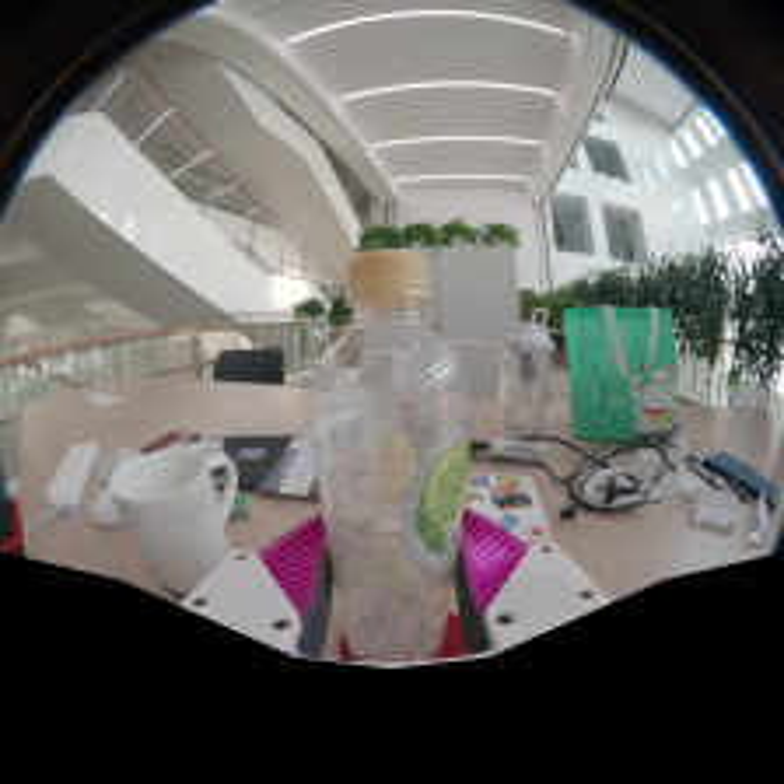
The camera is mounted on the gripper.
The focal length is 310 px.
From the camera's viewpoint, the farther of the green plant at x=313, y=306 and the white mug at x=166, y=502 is the green plant.
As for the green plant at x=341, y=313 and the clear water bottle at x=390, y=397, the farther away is the green plant.
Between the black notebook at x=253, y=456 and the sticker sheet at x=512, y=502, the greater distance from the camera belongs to the black notebook.
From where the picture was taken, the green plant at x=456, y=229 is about 2756 mm away.
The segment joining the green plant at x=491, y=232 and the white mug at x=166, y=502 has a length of 3256 mm.
